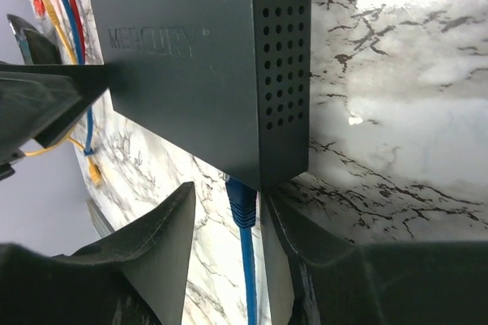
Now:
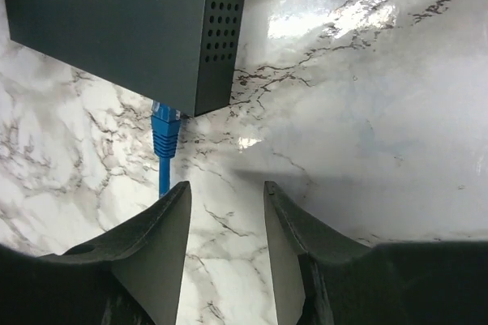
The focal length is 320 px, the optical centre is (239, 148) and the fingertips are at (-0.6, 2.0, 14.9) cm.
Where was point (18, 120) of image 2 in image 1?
[129, 134]
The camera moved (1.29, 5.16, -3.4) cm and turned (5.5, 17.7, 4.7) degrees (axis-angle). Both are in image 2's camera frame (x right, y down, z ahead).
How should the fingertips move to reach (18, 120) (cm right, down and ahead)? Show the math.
In image 1: (129, 134)
Lens distortion: small
Corrected for the turn = (129, 134) rotated by (-5.5, -17.7, -4.7) degrees = (1, 181)
Parallax in y = 181 - 120 = 61 px
Pixels from centre = 181 - 148 = 33 px
Depth = (focal length * move down - pixels from centre * move ahead) / parallax = (320 * 5.16 - 33 * (-3.4)) / 61 = (1651.2 - (-112.2)) / 61 = 1763.4 / 61 = 28.9 cm
Right of the camera ~ -20.3 cm
Down from the camera ~ -2.6 cm
From the fingertips = (right, down, depth) - fingertips = (-20.3, -2.6, 28.9) - (-0.6, 2.0, 14.9) = (-19.7, -4.6, 14.0) cm
Between the fingers? no
